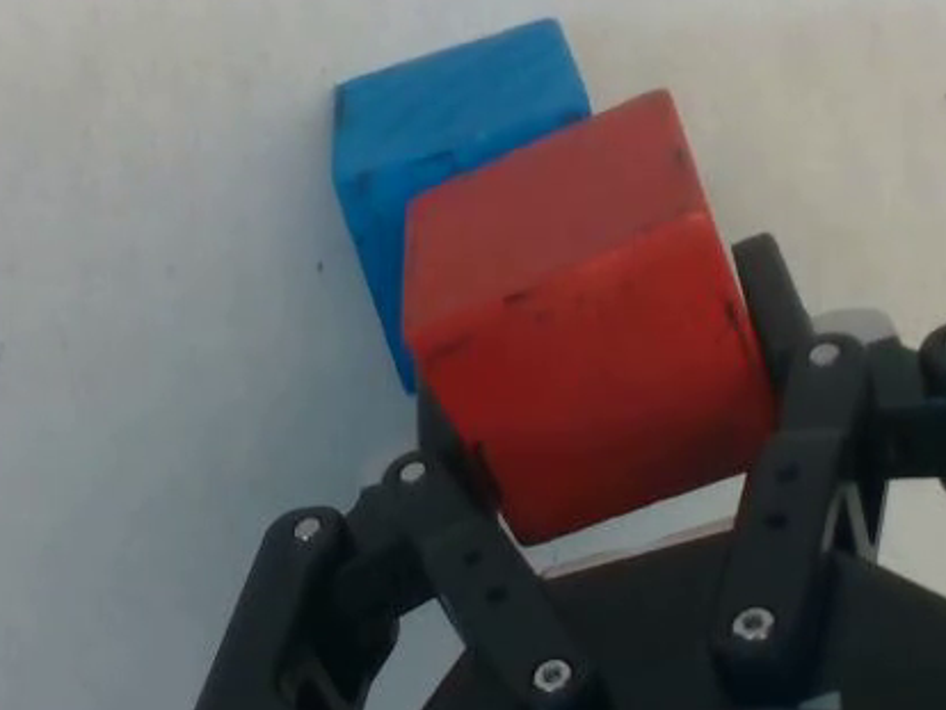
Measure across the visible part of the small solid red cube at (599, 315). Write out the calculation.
True span ≈ 4.4 cm
Endpoints: (422, 378), (730, 270)
Span in the image = sqrt((730 - 422)^2 + (378 - 270)^2) = 326 px
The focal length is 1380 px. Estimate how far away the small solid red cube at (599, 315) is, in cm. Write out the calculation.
Distance from the camera = focal length * true span / span in the image = 1380 * 4.4 / 326 = 18.6 cm
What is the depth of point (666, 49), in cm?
29.3
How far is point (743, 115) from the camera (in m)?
0.30
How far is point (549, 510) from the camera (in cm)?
21.0
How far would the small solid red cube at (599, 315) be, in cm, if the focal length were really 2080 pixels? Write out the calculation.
Distance from the camera = focal length * true span / span in the image = 2080 * 4.4 / 326 = 28.1 cm
